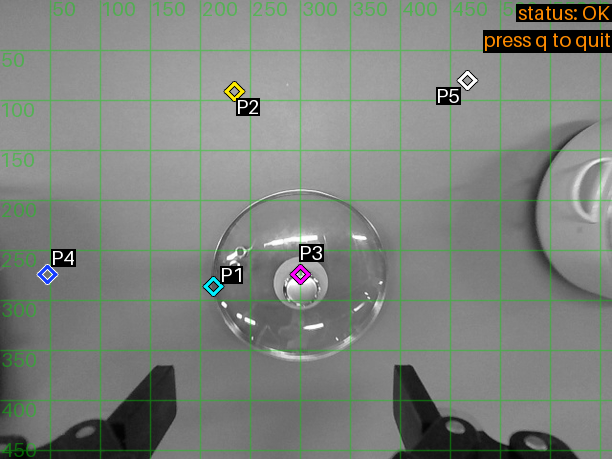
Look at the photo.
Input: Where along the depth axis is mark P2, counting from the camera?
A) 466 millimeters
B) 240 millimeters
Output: A)
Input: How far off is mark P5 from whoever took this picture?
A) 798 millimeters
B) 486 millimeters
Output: B)
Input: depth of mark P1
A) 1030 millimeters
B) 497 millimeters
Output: B)
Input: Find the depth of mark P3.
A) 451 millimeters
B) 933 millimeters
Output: A)
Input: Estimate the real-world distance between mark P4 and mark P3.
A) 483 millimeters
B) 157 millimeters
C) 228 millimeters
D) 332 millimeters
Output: D)
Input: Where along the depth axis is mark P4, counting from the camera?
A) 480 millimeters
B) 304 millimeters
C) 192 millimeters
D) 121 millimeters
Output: A)
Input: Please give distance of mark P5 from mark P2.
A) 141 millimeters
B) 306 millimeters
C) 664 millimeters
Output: B)
